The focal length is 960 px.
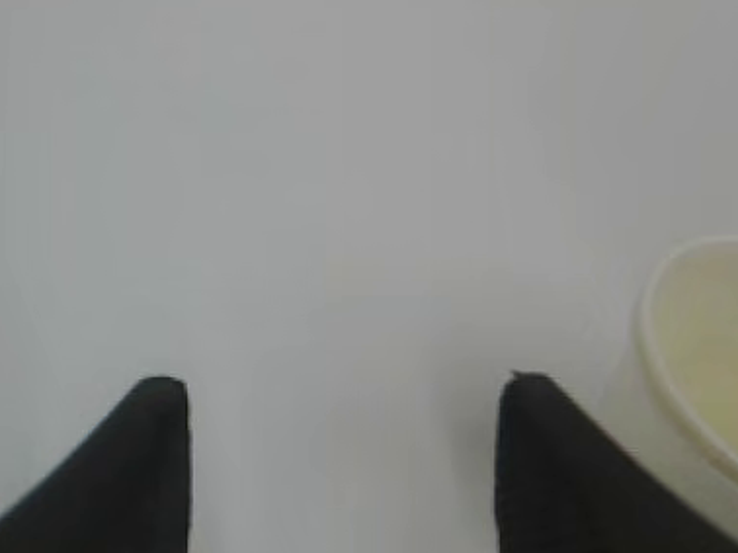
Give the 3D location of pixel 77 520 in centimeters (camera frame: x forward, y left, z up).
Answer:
(8.5, 2.5, -2.1)

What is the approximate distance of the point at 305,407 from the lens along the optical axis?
27.5 centimetres

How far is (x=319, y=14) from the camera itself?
0.398m

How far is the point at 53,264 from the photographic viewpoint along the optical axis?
0.291m

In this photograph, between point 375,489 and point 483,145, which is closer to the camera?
point 375,489

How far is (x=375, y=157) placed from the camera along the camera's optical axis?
34.7 cm

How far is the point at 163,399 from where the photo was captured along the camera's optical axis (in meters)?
0.110

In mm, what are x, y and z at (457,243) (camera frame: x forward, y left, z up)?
(327, -30, 11)

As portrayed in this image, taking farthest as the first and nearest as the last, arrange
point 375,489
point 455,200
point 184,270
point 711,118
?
point 711,118, point 455,200, point 184,270, point 375,489

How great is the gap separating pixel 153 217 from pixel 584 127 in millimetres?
174

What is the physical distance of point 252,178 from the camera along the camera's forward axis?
32.9 centimetres

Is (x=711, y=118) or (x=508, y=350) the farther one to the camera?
(x=711, y=118)

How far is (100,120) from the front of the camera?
1.099ft

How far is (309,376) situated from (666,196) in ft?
0.527

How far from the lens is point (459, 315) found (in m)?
0.306

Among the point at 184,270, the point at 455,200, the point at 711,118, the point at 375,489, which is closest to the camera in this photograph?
the point at 375,489

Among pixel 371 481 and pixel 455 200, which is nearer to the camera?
pixel 371 481

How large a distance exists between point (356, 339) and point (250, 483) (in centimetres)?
5.7

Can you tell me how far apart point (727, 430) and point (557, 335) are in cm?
6.3

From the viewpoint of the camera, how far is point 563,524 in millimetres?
97

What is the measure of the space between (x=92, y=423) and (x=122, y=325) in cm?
3.3

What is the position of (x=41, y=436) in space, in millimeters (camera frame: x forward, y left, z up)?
(255, 86, -42)

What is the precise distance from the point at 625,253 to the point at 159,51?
19.0 centimetres
